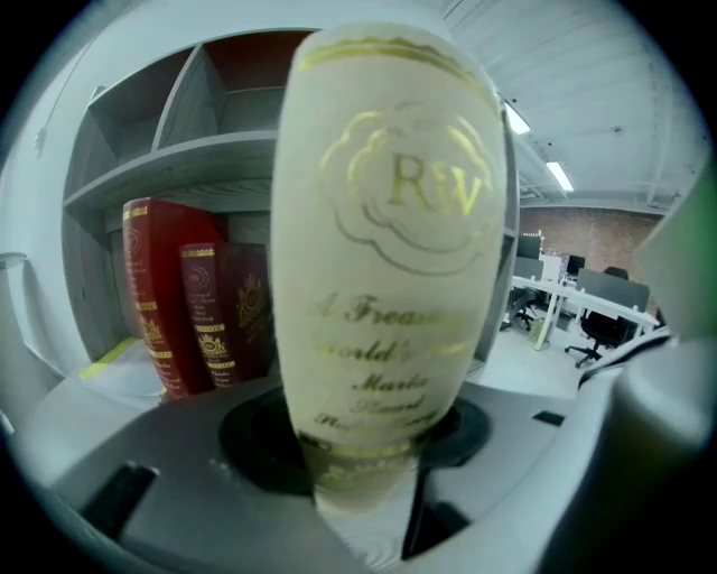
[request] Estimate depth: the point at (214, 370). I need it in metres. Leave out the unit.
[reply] 0.152
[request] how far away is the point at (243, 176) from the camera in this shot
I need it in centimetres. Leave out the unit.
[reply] 20.2
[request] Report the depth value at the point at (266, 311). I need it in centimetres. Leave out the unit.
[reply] 27.8
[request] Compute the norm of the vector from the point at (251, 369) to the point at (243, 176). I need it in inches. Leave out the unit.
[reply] 11.3
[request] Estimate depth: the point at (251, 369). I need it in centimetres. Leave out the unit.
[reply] 20.1
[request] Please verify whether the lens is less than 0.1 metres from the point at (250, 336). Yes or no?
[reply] No.
